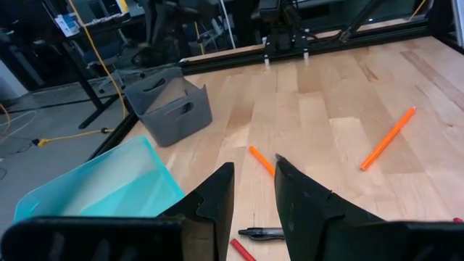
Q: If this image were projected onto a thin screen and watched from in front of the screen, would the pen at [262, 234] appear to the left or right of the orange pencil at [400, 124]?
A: left
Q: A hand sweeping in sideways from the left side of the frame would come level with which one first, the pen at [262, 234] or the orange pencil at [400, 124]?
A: the pen
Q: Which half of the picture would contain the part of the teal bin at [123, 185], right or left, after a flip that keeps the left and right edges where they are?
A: left
